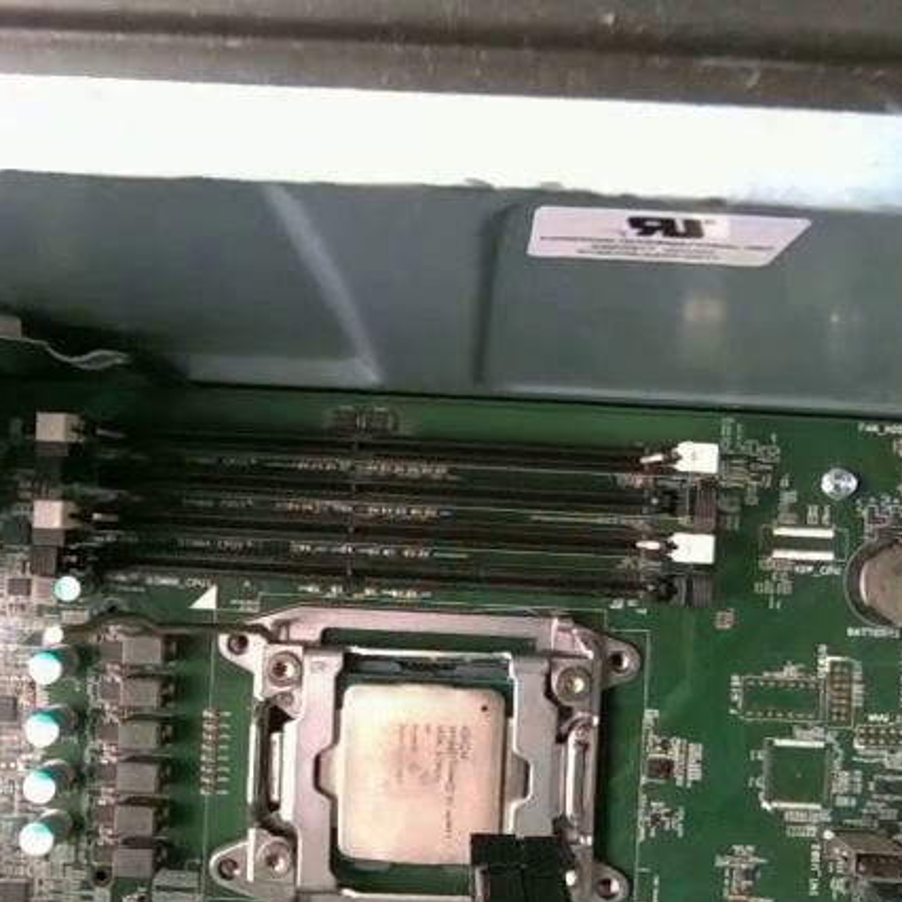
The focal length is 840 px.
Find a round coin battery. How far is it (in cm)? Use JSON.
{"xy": [898, 581], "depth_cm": 19.9}
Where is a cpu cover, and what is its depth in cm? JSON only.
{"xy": [277, 772], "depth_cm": 20.1}
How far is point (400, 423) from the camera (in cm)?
20.6
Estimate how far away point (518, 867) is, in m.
0.138
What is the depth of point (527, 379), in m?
0.189
